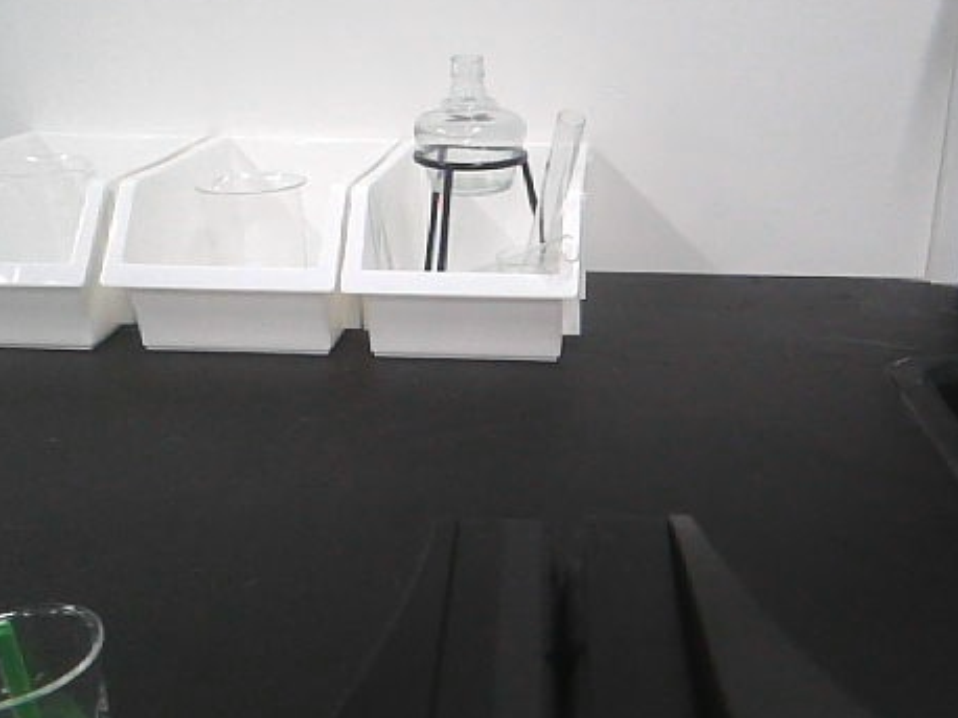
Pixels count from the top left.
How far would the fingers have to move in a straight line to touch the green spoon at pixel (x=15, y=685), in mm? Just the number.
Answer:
285
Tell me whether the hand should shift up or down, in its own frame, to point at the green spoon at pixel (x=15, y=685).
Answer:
down
